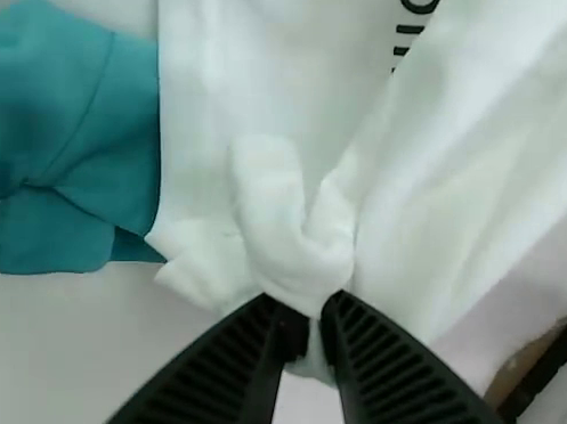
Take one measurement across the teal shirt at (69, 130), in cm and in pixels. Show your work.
Actual span ~ 7.7 cm
Edges: (69, 14), (69, 271)
Span in pixels = 271 - 14 = 257 px
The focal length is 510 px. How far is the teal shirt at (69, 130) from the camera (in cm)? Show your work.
Distance = focal length * actual span / span in pixels = 510 * 7.7 / 257 = 15.3 cm
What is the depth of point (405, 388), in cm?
9.3
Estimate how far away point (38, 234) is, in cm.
15.9
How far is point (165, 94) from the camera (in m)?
0.150
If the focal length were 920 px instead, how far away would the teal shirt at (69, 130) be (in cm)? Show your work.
Distance = focal length * actual span / span in pixels = 920 * 7.7 / 257 = 27.6 cm
